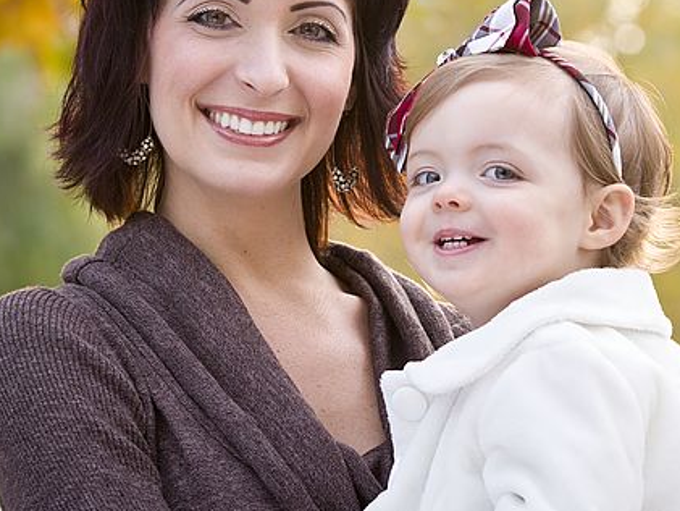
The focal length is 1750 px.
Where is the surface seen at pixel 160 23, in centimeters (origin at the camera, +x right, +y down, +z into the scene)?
(-26, -33, 254)

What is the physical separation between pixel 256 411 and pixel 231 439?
0.07m

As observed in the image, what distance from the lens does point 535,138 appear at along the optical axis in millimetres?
2292

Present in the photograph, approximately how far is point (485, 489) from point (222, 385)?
48 cm

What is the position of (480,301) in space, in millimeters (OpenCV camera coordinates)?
(186, 61, 2314)

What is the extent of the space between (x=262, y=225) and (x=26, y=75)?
37.2 feet

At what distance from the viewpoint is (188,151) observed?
2544mm

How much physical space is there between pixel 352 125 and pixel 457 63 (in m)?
0.49

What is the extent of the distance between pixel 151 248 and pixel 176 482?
0.39m

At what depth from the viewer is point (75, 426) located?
2.27 metres

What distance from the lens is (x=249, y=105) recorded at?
2.50 m

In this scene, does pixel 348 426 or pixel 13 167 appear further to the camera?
pixel 13 167

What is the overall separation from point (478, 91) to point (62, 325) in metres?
0.64

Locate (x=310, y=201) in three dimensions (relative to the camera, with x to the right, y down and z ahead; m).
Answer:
(-0.05, -0.09, 2.91)

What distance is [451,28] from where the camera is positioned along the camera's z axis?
12.2m

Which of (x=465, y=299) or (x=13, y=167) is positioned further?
(x=13, y=167)

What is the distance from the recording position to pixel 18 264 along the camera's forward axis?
43.6 feet

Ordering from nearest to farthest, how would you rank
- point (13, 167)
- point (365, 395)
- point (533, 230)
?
point (533, 230) < point (365, 395) < point (13, 167)

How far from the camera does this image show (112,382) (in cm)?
234

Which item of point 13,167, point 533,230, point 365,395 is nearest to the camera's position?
point 533,230

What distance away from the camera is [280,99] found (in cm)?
250

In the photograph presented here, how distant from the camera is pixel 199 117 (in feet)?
8.30

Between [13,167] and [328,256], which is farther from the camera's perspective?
[13,167]
